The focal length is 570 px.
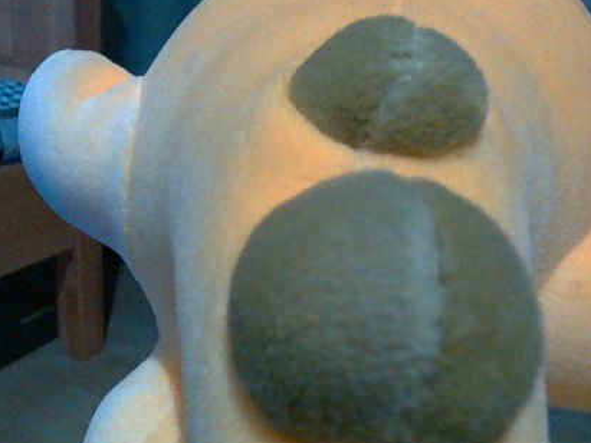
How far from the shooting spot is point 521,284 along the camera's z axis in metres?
0.071

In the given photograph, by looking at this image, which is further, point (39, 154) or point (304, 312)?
point (39, 154)

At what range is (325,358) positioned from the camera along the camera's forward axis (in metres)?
0.062

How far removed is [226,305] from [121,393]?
0.191ft

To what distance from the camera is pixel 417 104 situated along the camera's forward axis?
0.218 feet

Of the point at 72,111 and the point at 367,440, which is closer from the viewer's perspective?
the point at 367,440

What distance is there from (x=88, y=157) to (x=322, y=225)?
2.82 inches

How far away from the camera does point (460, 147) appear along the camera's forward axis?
7.1 centimetres

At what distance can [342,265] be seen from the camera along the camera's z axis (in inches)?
2.55

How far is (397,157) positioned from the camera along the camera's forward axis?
0.225 feet

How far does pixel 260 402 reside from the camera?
0.066 meters

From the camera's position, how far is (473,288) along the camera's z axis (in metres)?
0.067

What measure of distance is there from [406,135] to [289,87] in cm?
1.6

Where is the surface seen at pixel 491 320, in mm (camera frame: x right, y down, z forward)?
(23, 11, 66)

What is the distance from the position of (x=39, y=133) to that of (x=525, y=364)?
0.111 metres

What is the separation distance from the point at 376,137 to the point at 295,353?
0.026 m

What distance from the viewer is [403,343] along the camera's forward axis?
61mm

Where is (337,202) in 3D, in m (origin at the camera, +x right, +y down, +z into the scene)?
(0.005, -0.002, 0.068)

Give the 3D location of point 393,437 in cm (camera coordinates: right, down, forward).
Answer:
(1.0, 2.3, 6.1)

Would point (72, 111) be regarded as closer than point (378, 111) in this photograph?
No
